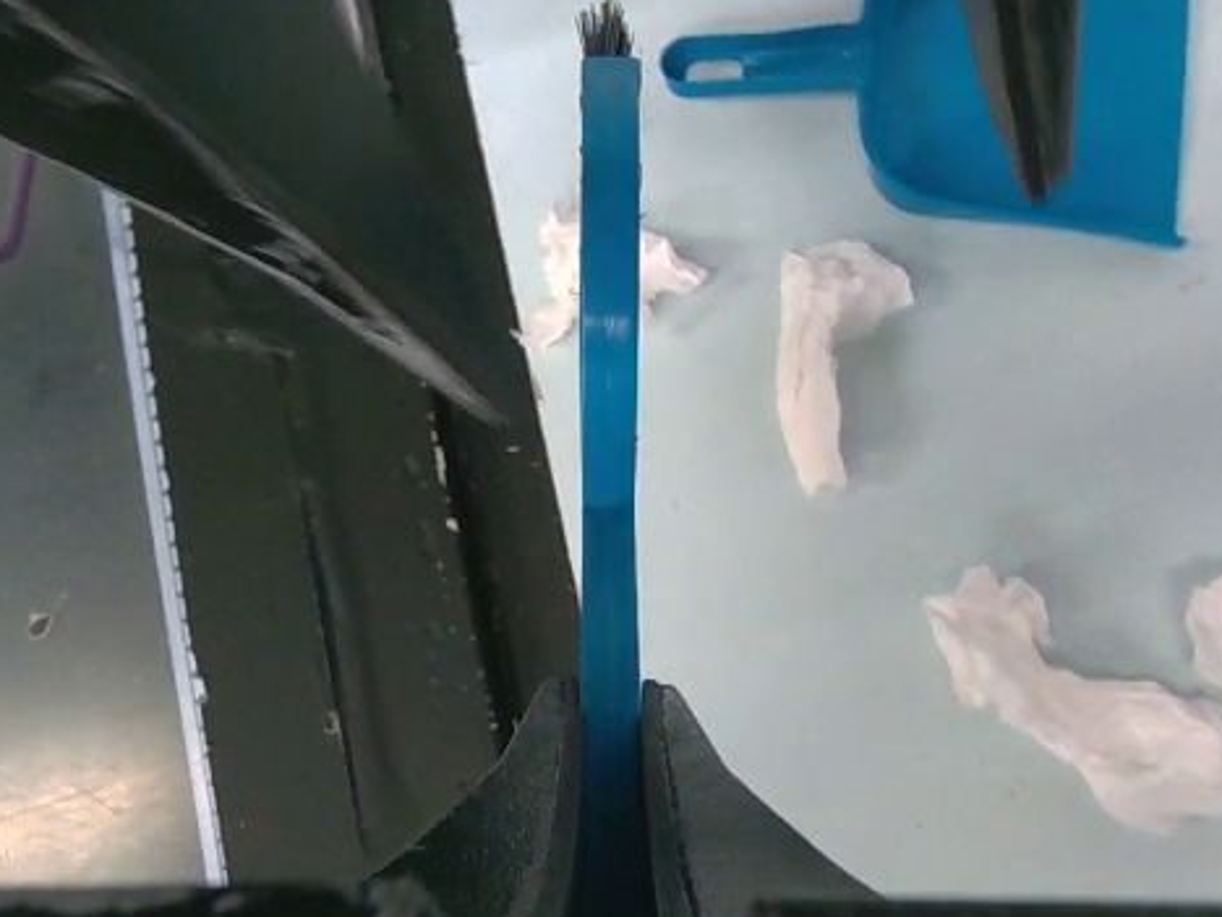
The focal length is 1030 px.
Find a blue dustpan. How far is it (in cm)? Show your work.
Location: (936, 152)
Endpoints: (666, 77), (1180, 98)
Apparent span = sqrt((1180 - 666)**2 + (98 - 77)**2) = 514 px
True span ~ 18.5 cm
Depth = focal length * true span / apparent span = 1030 * 18.5 / 514 = 37.1 cm
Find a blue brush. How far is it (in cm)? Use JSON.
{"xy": [617, 314], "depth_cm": 13.2}
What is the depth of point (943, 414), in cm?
36.2
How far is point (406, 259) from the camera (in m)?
0.126
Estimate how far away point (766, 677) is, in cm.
36.6
